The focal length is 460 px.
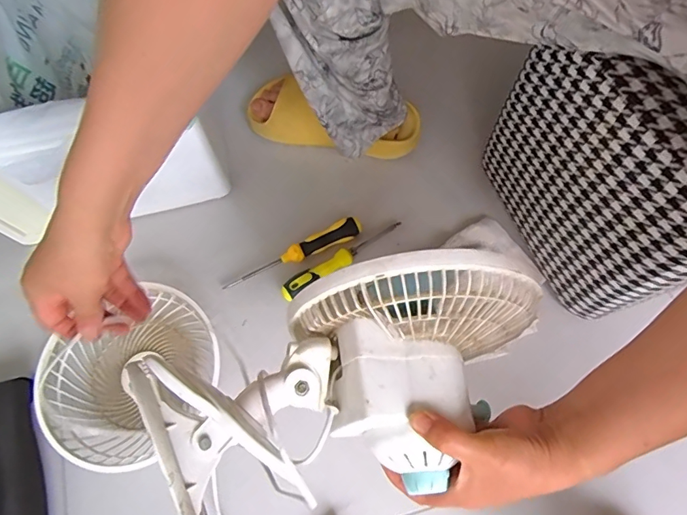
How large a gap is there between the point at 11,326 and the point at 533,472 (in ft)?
2.878

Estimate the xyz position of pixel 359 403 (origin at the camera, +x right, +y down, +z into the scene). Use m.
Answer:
(0.011, 0.102, 0.322)

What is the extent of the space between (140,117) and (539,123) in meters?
0.414

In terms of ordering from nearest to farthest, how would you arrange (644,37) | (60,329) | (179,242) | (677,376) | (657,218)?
1. (677,376)
2. (644,37)
3. (60,329)
4. (657,218)
5. (179,242)

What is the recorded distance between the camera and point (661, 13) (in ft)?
1.004

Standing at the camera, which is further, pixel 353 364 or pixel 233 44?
pixel 353 364

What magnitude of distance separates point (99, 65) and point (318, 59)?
0.327m

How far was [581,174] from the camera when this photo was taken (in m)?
0.469

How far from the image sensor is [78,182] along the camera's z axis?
28.6cm

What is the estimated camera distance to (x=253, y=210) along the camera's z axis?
29.00 inches

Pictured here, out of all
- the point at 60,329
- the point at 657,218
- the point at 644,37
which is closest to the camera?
the point at 644,37

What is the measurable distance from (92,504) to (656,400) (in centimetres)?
61.0

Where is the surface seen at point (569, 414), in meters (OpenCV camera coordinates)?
(0.151, 0.105, 0.309)

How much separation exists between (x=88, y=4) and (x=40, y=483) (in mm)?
650

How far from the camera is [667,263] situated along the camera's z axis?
41.6 centimetres

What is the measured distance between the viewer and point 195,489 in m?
0.279

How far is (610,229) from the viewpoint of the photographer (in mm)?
461

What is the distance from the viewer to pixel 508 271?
326mm

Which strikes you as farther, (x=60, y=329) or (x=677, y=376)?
(x=60, y=329)

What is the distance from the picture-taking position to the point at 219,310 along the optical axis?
0.607 m

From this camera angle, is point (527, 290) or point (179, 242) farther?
point (179, 242)

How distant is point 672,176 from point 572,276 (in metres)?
0.205

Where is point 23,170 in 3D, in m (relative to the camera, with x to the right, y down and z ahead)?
(-0.344, -0.093, 0.494)
